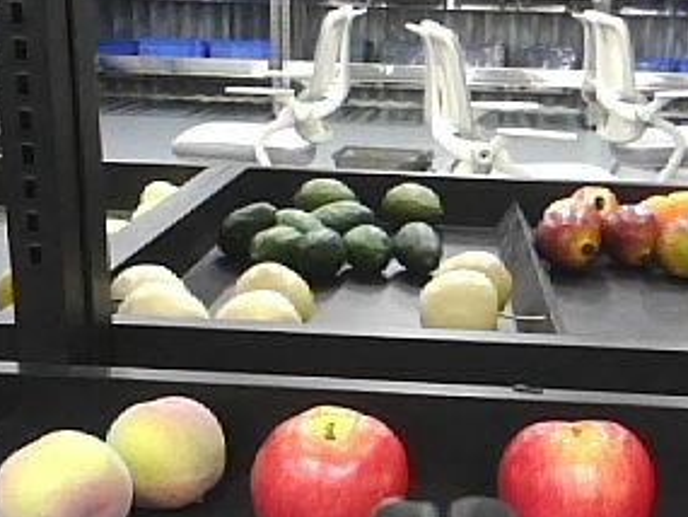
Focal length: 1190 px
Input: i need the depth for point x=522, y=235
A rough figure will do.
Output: 137 cm
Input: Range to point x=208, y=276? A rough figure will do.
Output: 134 cm
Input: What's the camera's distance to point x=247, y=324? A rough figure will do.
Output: 96 cm
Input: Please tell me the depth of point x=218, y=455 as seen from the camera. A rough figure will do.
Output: 82 cm
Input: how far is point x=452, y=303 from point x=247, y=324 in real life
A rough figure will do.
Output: 20 cm
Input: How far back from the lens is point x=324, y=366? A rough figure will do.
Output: 95 cm
